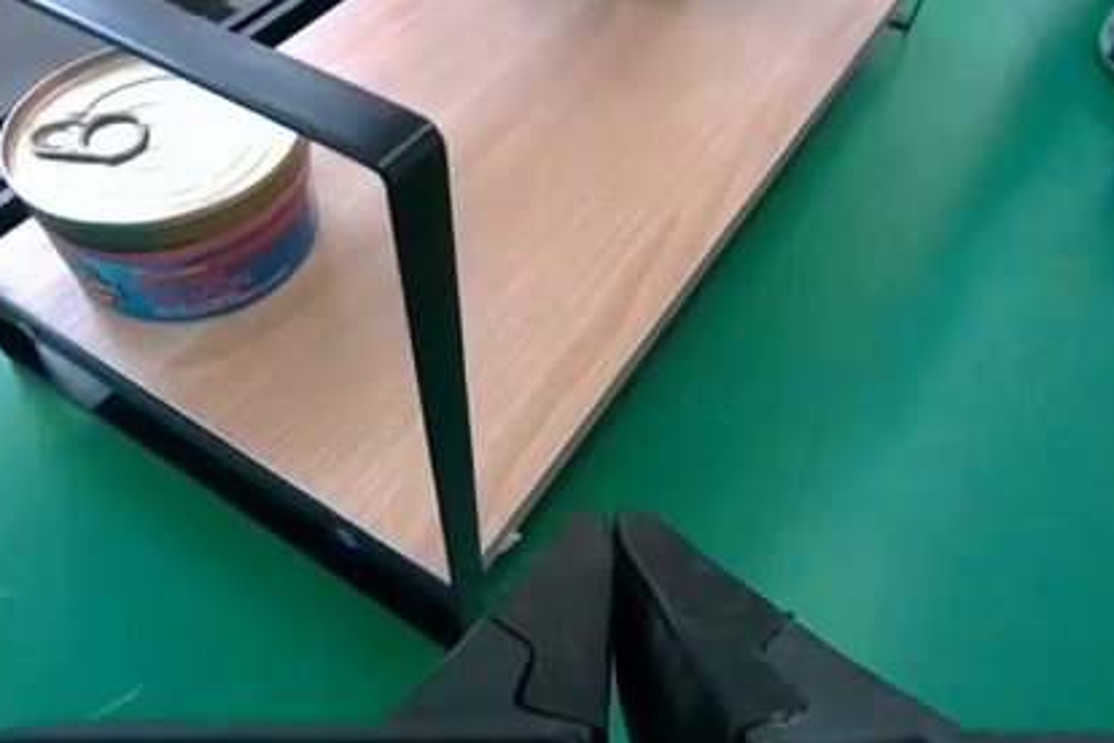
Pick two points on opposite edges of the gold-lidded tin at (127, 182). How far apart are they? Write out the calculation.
Actual size ≈ 9.2 cm
Edge pixels: (4, 125), (298, 263)
Apparent size = √((298 − 4)² + (263 − 125)²) = 325 px
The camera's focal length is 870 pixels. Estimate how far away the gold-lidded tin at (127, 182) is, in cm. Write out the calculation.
Depth = focal length × actual size ÷ apparent size = 870 × 9.2 ÷ 325 = 24.6 cm
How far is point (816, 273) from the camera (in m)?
0.340
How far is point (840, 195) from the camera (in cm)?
36.7
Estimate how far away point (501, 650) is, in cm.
6.8
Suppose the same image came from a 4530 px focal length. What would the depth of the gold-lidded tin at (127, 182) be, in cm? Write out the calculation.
Depth = focal length × actual size ÷ apparent size = 4530 × 9.2 ÷ 325 = 128.2 cm
